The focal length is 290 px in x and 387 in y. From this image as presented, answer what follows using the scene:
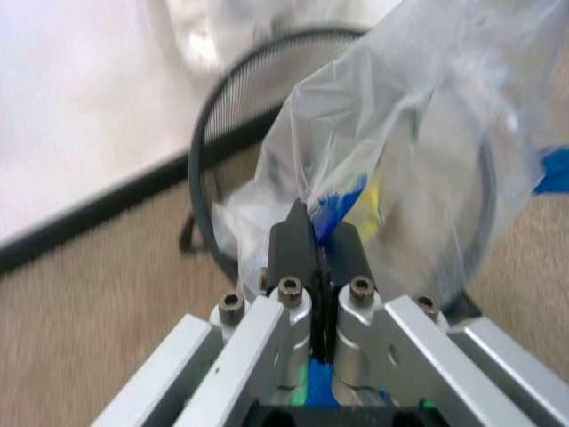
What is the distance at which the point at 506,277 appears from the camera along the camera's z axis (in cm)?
44.8

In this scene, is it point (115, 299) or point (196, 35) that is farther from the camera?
point (115, 299)

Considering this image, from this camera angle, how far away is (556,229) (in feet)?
1.561

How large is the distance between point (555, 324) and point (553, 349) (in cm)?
3.0

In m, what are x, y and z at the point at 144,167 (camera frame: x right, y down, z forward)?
(-0.235, -0.061, 0.493)

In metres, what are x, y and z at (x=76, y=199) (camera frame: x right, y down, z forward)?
(-0.335, -0.018, 0.467)

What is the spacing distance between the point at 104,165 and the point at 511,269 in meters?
0.662

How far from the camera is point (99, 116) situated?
0.407 meters

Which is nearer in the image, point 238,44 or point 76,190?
point 238,44

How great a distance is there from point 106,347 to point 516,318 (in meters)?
0.615

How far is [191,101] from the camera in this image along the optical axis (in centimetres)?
46.1

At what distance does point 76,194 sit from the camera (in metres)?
0.461

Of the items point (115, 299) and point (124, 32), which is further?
point (115, 299)

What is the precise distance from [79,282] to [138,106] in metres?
0.242

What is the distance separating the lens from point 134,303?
45.4 centimetres

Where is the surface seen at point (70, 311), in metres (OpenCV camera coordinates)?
(-0.334, 0.116, 0.451)

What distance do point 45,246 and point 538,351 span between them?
2.551 ft

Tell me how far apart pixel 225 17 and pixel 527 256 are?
0.530m

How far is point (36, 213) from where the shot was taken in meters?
0.447

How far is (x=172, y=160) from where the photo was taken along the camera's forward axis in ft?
1.678

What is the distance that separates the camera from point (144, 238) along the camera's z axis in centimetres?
49.9
